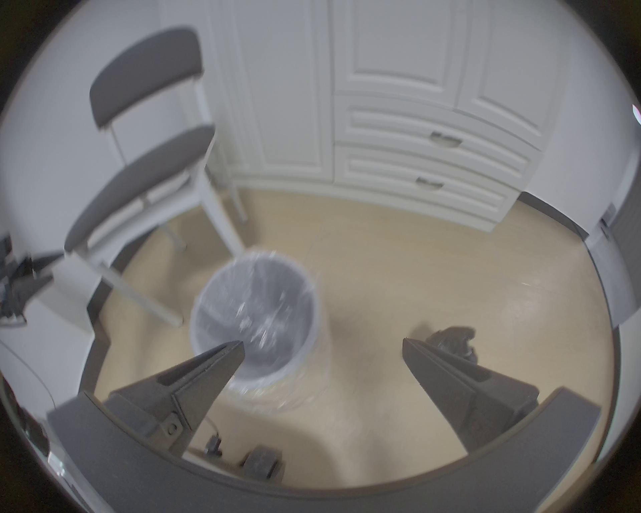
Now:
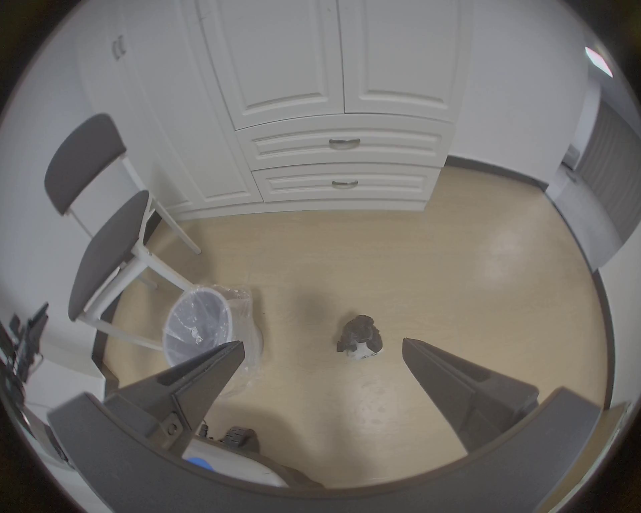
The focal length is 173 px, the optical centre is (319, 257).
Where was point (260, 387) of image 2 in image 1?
[304, 397]
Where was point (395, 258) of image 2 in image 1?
[469, 273]
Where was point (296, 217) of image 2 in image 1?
[365, 207]
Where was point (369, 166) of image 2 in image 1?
[460, 171]
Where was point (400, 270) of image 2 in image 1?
[473, 286]
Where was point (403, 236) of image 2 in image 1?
[475, 253]
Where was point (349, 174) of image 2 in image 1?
[438, 174]
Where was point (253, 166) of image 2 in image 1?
[338, 138]
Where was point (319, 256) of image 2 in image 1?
[392, 253]
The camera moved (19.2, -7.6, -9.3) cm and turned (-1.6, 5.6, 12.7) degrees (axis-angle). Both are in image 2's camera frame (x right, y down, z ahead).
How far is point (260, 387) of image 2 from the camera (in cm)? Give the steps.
Match in image 1: (304, 397)
Lens distortion: too large to triangulate
Estimated depth ≈ 46.0 cm
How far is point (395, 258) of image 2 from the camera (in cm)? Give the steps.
Match in image 1: (469, 273)
Lens distortion: too large to triangulate
Estimated depth ≈ 66.0 cm
